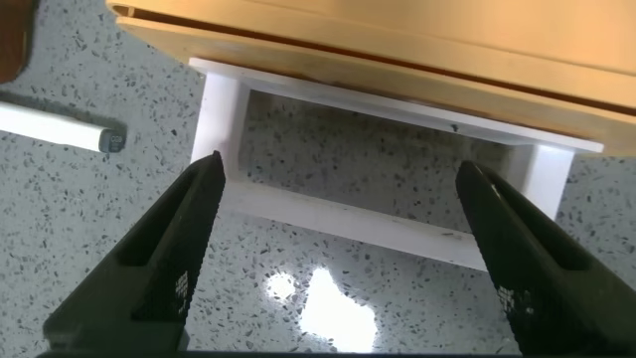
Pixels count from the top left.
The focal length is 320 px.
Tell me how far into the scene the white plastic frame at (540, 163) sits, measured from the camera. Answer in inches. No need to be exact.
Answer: 5 inches.
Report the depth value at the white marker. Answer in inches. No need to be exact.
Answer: 7 inches.
